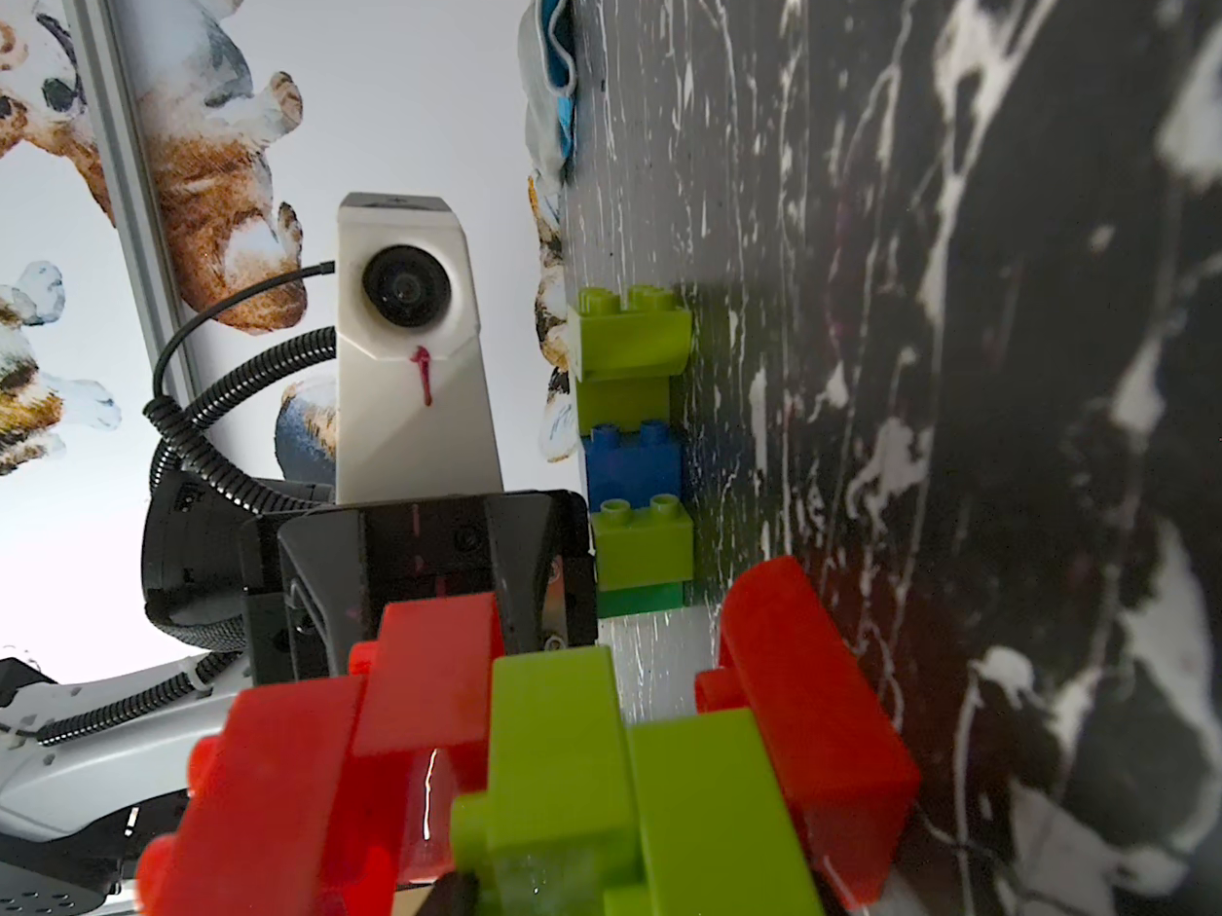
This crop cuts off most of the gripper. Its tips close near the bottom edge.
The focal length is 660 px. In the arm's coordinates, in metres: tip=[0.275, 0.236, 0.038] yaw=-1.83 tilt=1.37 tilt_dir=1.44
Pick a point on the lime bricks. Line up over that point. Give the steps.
Lime bricks: pixel (706, 848)
Going straight down, the gripper lands at: (647, 905)
Offset right in the image ≈ 0.009 m
Offset up in the image ≈ 0.025 m
Image right, in the arm's axes = (cos(yaw), sin(yaw)) = (cos(-1.83), sin(-1.83)) = (-0.256, -0.967)
Image up, in the arm's axes = (-sin(yaw), cos(yaw)) = (0.967, -0.256)
Move = offset right × image right + offset up × image up = 0.009 × (-0.256, -0.967) + 0.025 × (0.967, -0.256) = (0.022, -0.015) m
Target = tip + move = (0.275, 0.236) + (0.022, -0.015) = (0.297, 0.221) m
Distance to move = √(0.022² + (-0.015)²) = 0.027 m
Lined up already (within 0.02 m)? 0.027 ≥ 0.02, so no
